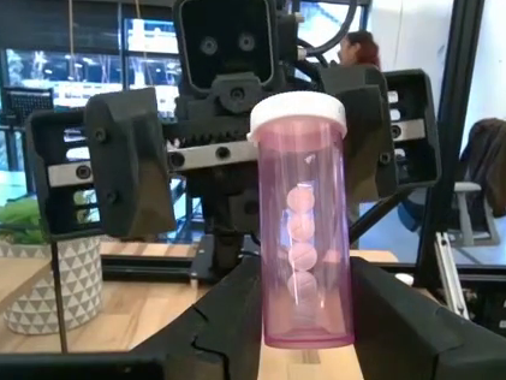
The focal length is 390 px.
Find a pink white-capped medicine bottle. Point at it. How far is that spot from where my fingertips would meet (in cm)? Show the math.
Where the fingertips would meet: pixel (303, 276), depth: about 11.0 cm
Pink white-capped medicine bottle: pixel (296, 118), depth: about 10.2 cm
Ahead = object depth - fingertip depth = 10.2 - 11.0 = -0.8 cm
Right of the fingertips: about -0.3 cm
Down from the fingertips: about -4.2 cm
Distance = sqrt(ahead^2 + right^2 + down^2) = sqrt((-0.8)^2 + (-0.3)^2 + (-4.2)^2) = 4.3 cm
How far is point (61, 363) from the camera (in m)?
0.04
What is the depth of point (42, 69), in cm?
361.4
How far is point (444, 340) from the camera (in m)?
0.06
